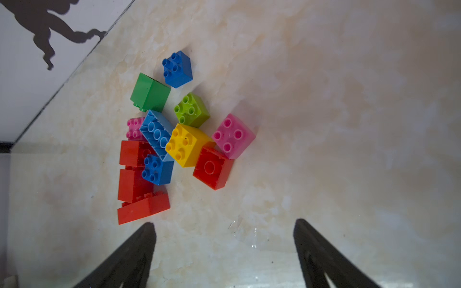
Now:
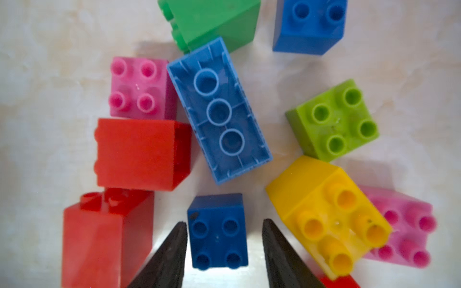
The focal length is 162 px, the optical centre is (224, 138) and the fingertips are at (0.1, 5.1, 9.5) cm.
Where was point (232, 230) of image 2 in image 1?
[155, 166]
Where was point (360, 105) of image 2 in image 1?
[188, 102]
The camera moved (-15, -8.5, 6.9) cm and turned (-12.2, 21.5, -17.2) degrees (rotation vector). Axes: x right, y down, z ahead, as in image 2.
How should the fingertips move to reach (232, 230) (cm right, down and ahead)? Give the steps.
Same point in image 1: (155, 166)
Lens distortion: small
With the camera's turn undone = (155, 166) rotated by (12.2, -21.5, 17.2) degrees = (64, 95)
Parallax in x = 64 - 232 = -168 px
Pixels from centre = 64 - 224 = -160 px
Depth = (focal length * move right - pixels from centre * move ahead) / parallax = (162 * (-15) - (-160) * 6.9) / (-168) = (-2430 - (-1104)) / (-168) = -1326 / (-168) = 7.9 cm
Right of the camera ≈ 0.4 cm
Down from the camera ≈ 4.2 cm
Offset = (right, down, depth) - fingertips = (0.4, 4.2, 7.9) - (0.1, 5.1, 9.5) = (0.3, -0.9, -1.6) cm
Between the fingers? maybe
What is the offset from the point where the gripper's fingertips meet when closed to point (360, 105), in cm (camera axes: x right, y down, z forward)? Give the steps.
Same point in image 1: (188, 102)
Lens distortion: small
With the camera's turn undone = (188, 102) rotated by (12.2, -21.5, 17.2) degrees = (131, 31)
Parallax in x = 131 - 360 = -229 px
Pixels from centre = 131 - 224 = -93 px
Depth = (focal length * move right - pixels from centre * move ahead) / parallax = (162 * (-15) - (-93) * 6.9) / (-229) = (-2430 - (-641.7)) / (-229) = -1788.3 / (-229) = 7.8 cm
Right of the camera = (x - centre x) * depth / focal length = (360 - 224) * 7.8 / 162 = 6.5 cm
Down from the camera = (y - centre y) * depth / focal length = (105 - 138) * 7.8 / 162 = -1.6 cm
Offset = (right, down, depth) - fingertips = (6.5, -1.6, 7.8) - (0.1, 5.1, 9.5) = (6.4, -6.7, -1.7) cm
Between the fingers? no
